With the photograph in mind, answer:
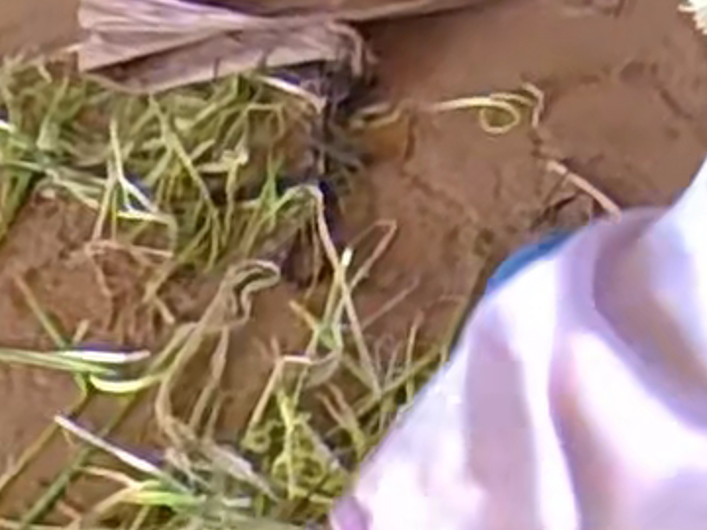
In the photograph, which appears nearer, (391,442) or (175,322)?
(391,442)

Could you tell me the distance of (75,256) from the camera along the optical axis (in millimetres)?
1143

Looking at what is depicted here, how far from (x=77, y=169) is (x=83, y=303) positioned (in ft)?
0.497

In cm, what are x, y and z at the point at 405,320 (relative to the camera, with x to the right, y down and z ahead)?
(4.2, 4.5, 103.1)

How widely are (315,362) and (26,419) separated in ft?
0.772

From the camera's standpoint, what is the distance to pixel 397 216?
3.665ft

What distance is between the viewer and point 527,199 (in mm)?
1097

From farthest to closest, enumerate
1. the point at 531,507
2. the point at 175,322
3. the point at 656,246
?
the point at 175,322, the point at 656,246, the point at 531,507

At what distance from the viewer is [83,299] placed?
111.6 centimetres

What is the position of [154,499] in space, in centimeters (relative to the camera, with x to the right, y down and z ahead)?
(-14.4, 17.0, 94.7)

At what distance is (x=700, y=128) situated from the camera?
1.124 meters

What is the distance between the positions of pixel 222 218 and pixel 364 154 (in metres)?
0.137

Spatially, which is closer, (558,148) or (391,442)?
(391,442)

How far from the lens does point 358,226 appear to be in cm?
111.1

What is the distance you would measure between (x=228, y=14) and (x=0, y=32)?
27.6 cm

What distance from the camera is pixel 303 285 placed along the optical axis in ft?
3.520

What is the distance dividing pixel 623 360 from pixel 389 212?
2.499ft

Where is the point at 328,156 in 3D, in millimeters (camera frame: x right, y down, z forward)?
(-21, -97, 1162)

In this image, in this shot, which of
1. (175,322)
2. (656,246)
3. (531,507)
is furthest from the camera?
(175,322)

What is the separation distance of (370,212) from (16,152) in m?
0.348

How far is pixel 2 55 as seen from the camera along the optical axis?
4.377 feet

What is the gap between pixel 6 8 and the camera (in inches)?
54.19

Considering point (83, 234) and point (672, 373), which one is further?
point (83, 234)
